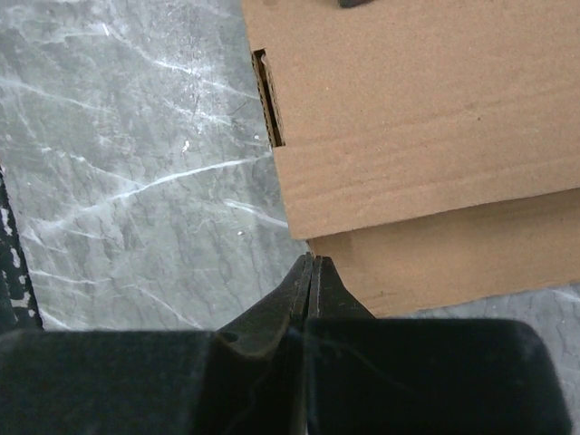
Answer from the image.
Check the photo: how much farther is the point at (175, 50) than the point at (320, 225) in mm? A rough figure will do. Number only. 49
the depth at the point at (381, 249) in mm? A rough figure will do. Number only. 174
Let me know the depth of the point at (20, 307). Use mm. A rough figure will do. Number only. 209
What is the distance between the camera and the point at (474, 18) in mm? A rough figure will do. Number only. 110
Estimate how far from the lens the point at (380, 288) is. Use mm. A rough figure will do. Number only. 177
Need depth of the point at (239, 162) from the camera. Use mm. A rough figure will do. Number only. 181
